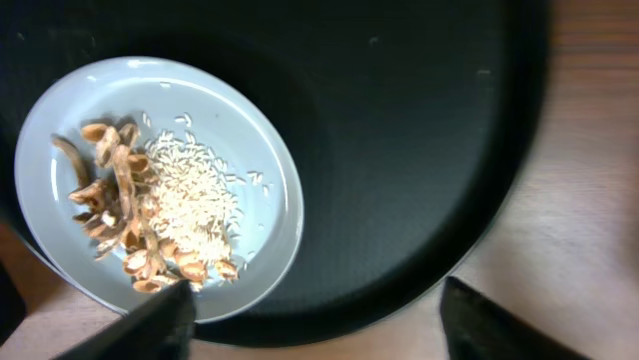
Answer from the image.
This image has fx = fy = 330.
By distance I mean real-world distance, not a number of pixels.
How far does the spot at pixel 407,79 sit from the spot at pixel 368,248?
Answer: ~0.125m
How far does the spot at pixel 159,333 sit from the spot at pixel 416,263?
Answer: ~0.208m
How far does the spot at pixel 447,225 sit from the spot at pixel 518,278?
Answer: ~0.084m
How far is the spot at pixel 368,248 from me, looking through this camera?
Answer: I'd say 0.249m.
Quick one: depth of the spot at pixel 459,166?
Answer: Close to 0.226m.
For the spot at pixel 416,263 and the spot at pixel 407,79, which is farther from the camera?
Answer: The spot at pixel 416,263 sits farther back.
